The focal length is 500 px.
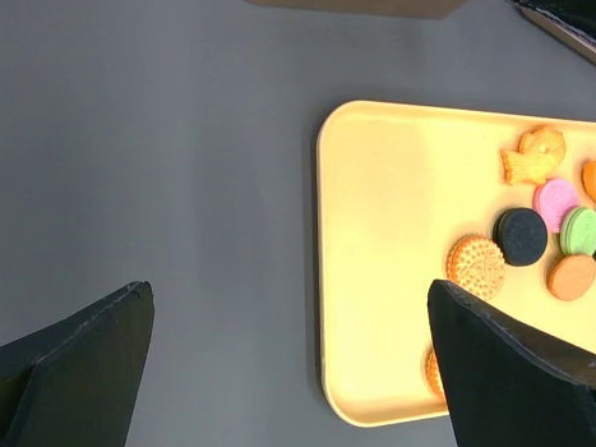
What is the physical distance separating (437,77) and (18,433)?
369 millimetres

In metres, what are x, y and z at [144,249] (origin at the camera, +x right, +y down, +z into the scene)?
(-0.092, 0.016, 0.297)

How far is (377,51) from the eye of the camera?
0.364 metres

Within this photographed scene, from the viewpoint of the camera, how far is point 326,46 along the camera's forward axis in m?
0.349

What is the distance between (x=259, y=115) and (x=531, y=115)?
0.234m

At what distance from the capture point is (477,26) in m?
0.399

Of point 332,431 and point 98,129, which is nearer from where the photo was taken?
point 98,129

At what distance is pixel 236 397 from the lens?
0.312 meters

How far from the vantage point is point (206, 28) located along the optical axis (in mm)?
319

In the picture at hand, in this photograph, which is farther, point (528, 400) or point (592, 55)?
point (592, 55)

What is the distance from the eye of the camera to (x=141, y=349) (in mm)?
136

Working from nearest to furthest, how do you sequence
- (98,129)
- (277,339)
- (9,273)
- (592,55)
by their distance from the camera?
(9,273) → (98,129) → (277,339) → (592,55)

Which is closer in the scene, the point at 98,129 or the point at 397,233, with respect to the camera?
the point at 98,129

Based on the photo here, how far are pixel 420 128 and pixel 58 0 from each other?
253 mm

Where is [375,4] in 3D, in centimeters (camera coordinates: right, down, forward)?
(5.4, -15.3, 35.1)

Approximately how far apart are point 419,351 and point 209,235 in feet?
0.566

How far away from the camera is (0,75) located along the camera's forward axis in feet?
0.901

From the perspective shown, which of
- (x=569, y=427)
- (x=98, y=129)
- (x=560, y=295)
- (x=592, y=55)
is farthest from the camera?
(x=592, y=55)

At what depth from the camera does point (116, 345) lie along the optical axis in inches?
4.63

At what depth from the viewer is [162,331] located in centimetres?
29.8

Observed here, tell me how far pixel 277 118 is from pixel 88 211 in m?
0.134

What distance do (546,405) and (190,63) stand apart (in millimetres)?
290

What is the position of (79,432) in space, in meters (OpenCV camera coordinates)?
(-0.044, 0.042, 0.098)
